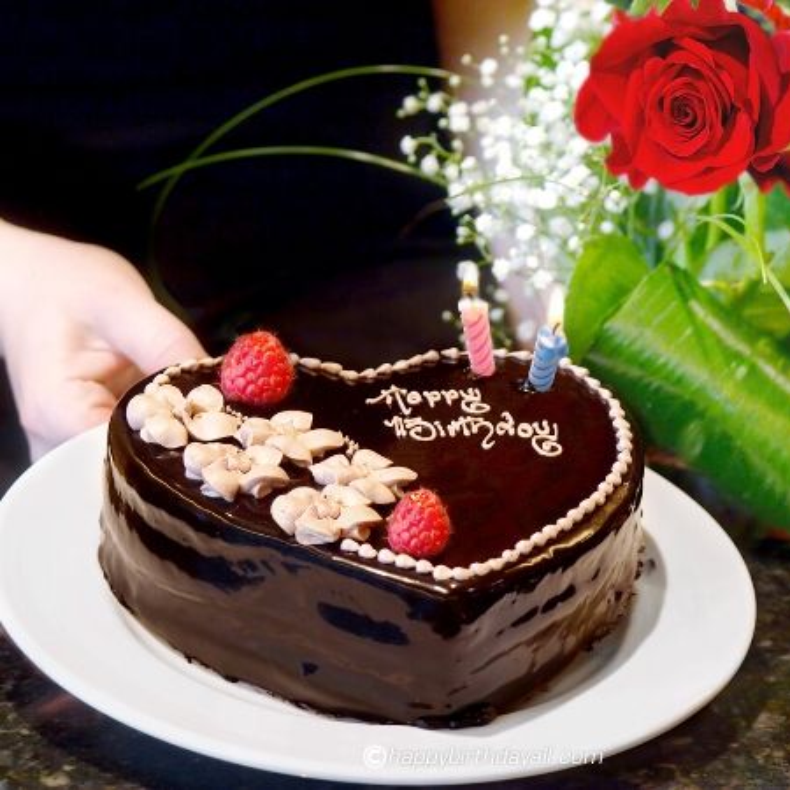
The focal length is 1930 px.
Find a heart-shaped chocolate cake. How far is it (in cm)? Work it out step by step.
Position in the image: (374, 529)
Edges: (106, 524), (638, 539)
Size in pixels = √((638 − 106)² + (539 − 524)²) = 532 px
Actual size ≈ 16.7 cm
Depth = focal length × actual size ÷ size in pixels = 1930 × 16.7 ÷ 532 = 60.6 cm
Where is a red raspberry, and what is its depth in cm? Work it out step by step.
Position in the image: (257, 369)
Edges: (239, 401), (276, 337)
Size in pixels = √((276 − 239)² + (401 − 337)²) = 74 px
Actual size ≈ 2.4 cm
Depth = focal length × actual size ÷ size in pixels = 1930 × 2.4 ÷ 74 = 62.6 cm
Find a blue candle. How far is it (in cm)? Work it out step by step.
Position in the image: (546, 359)
Edges: (538, 390), (555, 330)
Size in pixels = √((555 − 538)² + (390 − 330)²) = 62 px
Actual size ≈ 2.1 cm
Depth = focal length × actual size ÷ size in pixels = 1930 × 2.1 ÷ 62 = 65.4 cm
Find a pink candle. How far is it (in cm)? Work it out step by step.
Position in the image: (476, 327)
Edges: (467, 267), (483, 374)
Size in pixels = √((483 − 467)² + (374 − 267)²) = 108 px
Actual size ≈ 3.8 cm
Depth = focal length × actual size ÷ size in pixels = 1930 × 3.8 ÷ 108 = 67.9 cm
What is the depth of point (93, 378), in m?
0.73
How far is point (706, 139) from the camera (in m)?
0.61
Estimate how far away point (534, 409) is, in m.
0.67
